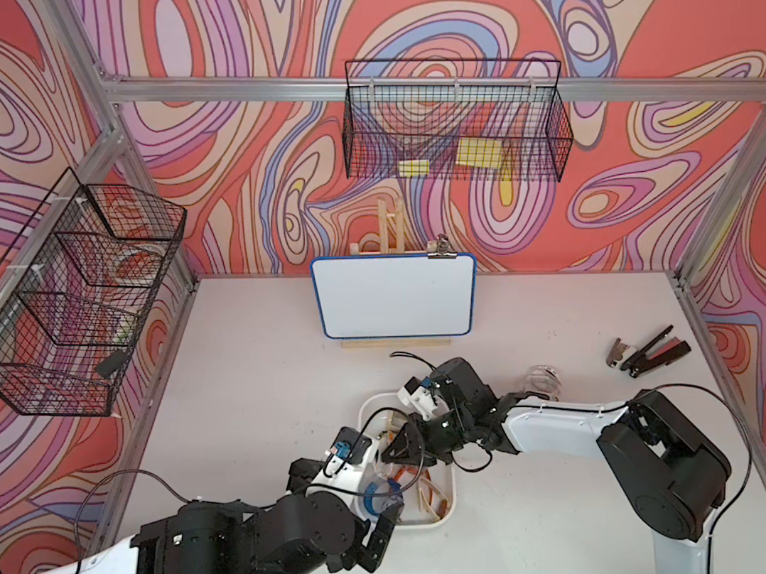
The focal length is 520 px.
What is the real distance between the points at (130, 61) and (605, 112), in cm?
84.6
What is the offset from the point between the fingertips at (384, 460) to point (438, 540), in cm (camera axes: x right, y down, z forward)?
8.9, 12.3, -3.0
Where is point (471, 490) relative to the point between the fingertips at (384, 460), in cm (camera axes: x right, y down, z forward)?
15.0, 6.2, 3.8
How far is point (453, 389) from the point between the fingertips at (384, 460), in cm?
21.1
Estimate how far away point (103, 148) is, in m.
0.91
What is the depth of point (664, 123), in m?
0.99
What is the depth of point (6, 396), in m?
0.67
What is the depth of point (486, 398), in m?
0.77
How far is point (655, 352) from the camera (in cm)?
107.0
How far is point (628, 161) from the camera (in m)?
1.03
